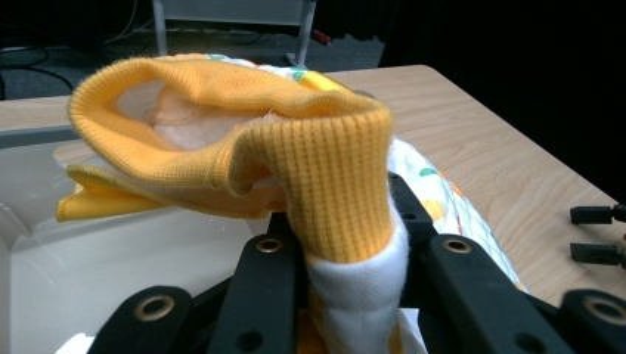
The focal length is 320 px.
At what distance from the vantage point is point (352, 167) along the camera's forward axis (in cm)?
6.1

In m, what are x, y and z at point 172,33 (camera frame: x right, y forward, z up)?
(-0.818, 1.844, 0.836)

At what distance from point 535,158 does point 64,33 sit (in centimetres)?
177.0

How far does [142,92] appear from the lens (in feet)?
0.299

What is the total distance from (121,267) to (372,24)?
101.51 inches

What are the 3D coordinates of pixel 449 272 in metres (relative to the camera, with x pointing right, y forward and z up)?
(0.028, 0.065, -0.019)

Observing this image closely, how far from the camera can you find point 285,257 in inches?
2.82

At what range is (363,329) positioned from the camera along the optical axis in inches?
2.83

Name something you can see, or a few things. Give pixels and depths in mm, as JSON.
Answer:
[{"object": "garment", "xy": [325, 161], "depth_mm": 61}, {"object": "bin", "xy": [111, 258], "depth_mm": 251}]

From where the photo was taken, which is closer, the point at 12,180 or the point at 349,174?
the point at 349,174

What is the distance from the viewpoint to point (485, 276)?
6.4cm

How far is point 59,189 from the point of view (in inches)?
9.77

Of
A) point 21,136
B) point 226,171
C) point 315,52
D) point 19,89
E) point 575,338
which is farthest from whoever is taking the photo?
point 315,52

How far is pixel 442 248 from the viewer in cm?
7.4

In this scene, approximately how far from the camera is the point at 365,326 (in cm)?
7.2

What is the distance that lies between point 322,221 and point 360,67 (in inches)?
87.22

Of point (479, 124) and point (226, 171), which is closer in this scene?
point (226, 171)

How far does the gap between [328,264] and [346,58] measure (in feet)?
7.424
